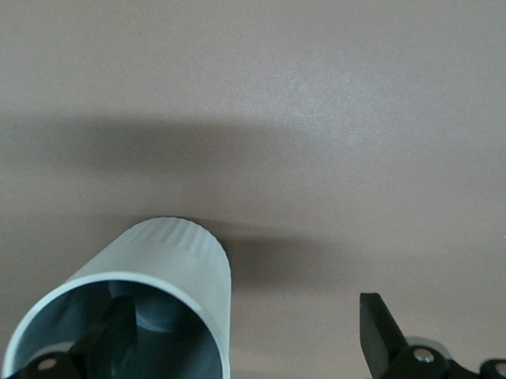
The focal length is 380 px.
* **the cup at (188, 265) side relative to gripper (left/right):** Left
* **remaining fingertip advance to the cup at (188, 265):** 0.7 centimeters
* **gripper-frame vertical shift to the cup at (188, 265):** 1.4 centimeters up
